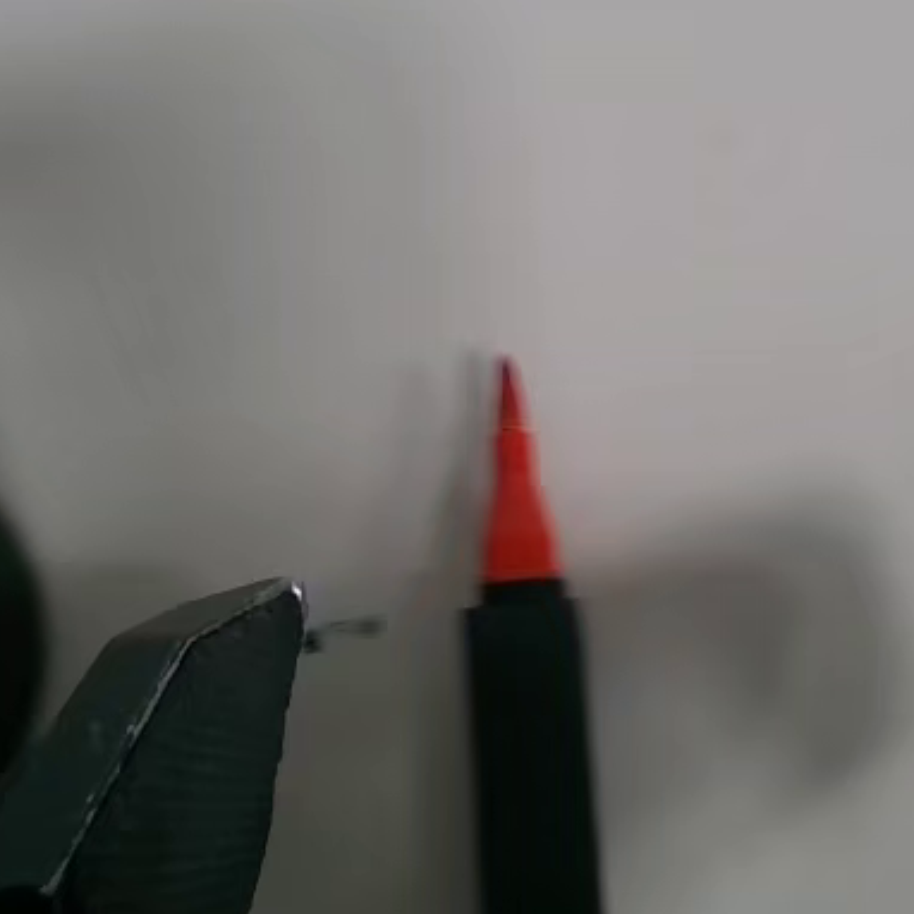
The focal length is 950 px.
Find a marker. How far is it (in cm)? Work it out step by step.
Position in the image: (537, 785)
Opposite edges: (472, 735), (586, 725)
Size in the image = √((586 - 472)² + (735 - 725)²) = 114 px
True size ≈ 1.3 cm
Depth = focal length · true size / size in the image = 950 · 1.3 / 114 = 10.8 cm
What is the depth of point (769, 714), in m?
0.11
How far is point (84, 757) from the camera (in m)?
0.06
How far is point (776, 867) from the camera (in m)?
0.11
